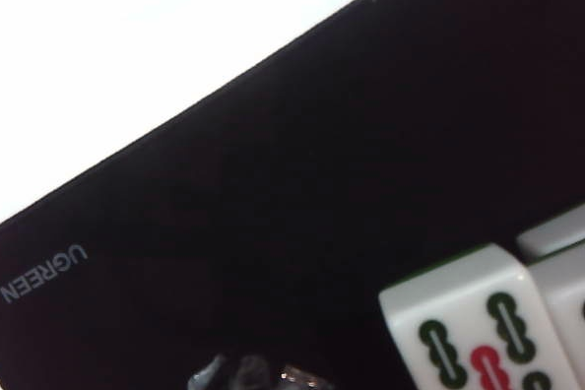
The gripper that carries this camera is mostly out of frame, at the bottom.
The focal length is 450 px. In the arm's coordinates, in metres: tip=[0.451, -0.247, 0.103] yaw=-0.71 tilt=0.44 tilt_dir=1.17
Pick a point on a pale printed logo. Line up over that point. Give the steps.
Pale printed logo: pixel (41, 272)
Where the gripper would land: (273, 303)
Error right in the picture ≈ -0.081 m
Error up in the picture ≈ 0.007 m
Picture right, in the arm's axes = (cos(yaw), sin(yaw)) = (cos(-0.71), sin(-0.71)) = (0.758, -0.652)
Picture up, in the arm's axes = (-sin(yaw), cos(yaw)) = (0.652, 0.758)
Move = error right · picture right + error up · picture up = -0.081 · (0.758, -0.652) + 0.007 · (0.652, 0.758) = (-0.057, 0.058) m
Target = tip + move = (0.451, -0.247) + (-0.057, 0.058) = (0.394, -0.189) m
Distance to move = √((-0.057)² + 0.058²) = 0.081 m
Already lined up (within 0.02 m)? 0.081 ≥ 0.02, so no
